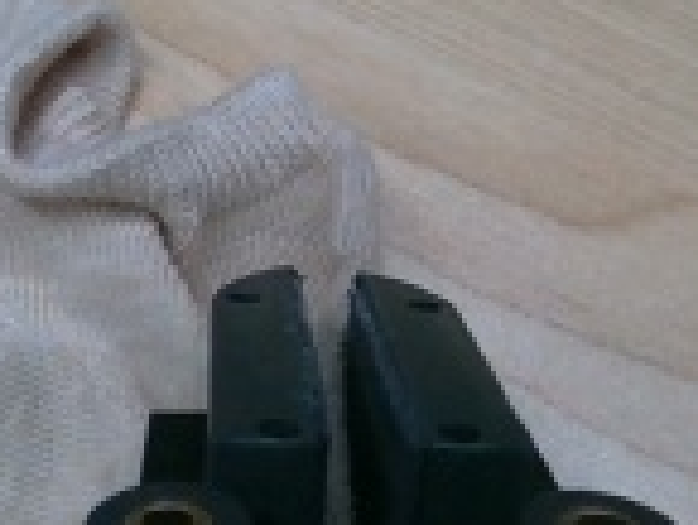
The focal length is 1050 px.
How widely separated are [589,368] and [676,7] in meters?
0.059

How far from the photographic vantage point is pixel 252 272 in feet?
0.340

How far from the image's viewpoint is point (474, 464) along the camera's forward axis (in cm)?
7.5

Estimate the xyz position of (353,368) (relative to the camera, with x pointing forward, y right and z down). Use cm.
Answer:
(9.6, 0.0, 1.0)

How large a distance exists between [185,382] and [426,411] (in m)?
0.030

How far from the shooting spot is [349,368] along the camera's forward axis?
9.8cm

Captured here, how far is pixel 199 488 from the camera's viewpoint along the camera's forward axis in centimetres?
7.3

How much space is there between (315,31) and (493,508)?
3.50 inches

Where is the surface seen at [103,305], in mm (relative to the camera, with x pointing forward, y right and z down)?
(104, -25, 4)

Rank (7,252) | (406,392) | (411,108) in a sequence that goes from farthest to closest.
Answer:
(411,108), (7,252), (406,392)

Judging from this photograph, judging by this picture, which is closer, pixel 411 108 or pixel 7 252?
pixel 7 252

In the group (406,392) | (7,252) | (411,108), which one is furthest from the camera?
(411,108)

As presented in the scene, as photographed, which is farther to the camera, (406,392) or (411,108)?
(411,108)

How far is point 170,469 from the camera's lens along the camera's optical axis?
0.269 ft

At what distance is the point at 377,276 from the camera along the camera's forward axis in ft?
0.335

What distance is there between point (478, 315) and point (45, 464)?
5.3 cm

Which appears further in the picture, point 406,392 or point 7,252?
point 7,252

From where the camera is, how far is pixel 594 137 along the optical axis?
0.451ft

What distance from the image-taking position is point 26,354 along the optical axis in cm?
9.8

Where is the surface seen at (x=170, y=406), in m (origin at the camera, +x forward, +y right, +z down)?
(0.099, -0.017, 0.014)

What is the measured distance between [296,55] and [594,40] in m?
0.040

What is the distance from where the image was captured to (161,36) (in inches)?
5.78
